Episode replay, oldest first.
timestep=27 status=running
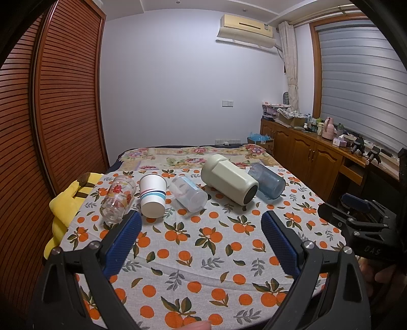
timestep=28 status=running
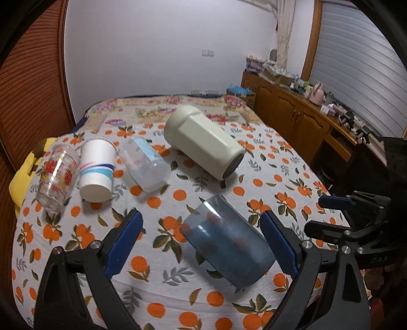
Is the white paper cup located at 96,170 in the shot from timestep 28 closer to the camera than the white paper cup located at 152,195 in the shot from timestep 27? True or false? True
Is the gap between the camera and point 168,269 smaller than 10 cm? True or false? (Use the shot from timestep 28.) False
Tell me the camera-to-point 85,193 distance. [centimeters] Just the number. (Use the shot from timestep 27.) 51.0
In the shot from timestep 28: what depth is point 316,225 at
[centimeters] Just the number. 11.6
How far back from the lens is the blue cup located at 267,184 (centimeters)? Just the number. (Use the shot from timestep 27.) 38.1
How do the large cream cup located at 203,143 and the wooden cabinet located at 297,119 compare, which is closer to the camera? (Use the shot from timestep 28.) large cream cup
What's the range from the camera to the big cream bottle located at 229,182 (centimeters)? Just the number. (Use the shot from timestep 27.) 35.7
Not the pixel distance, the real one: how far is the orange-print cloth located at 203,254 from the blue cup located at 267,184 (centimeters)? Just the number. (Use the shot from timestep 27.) 24.2
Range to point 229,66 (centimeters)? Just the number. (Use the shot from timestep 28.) 190.9
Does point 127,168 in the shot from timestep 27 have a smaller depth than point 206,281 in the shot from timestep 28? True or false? False
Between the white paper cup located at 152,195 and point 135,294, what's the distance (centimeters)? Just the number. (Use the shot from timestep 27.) 19.7
